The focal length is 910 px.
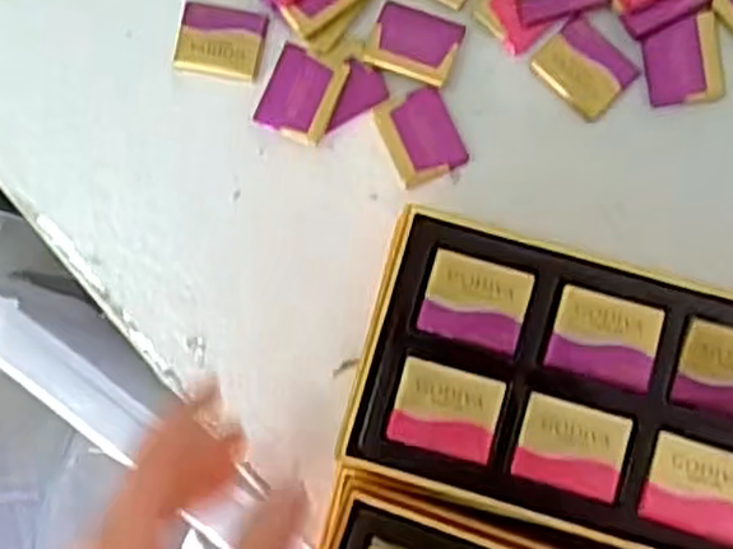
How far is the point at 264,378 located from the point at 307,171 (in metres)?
0.097

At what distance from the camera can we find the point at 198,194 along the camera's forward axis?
1.375 feet

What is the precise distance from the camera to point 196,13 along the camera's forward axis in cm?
42.4

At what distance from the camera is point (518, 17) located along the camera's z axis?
411mm

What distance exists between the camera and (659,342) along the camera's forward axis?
1.111 feet

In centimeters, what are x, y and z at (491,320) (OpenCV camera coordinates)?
(4.7, 1.7, 34.5)

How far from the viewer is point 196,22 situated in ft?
1.392

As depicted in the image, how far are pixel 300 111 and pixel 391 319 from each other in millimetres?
114

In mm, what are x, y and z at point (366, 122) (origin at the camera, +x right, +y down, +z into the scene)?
(0, -69, 416)

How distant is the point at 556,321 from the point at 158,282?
18.5cm

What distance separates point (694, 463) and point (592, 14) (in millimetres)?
201

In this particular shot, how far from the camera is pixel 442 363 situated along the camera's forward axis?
34.4cm

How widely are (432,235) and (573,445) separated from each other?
0.309ft

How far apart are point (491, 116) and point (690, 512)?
18.8 cm

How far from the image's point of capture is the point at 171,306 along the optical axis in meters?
0.418

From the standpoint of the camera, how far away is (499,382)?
342 millimetres

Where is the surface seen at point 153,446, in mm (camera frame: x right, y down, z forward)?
(-77, 63, 332)

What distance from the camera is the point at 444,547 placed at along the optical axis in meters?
0.341
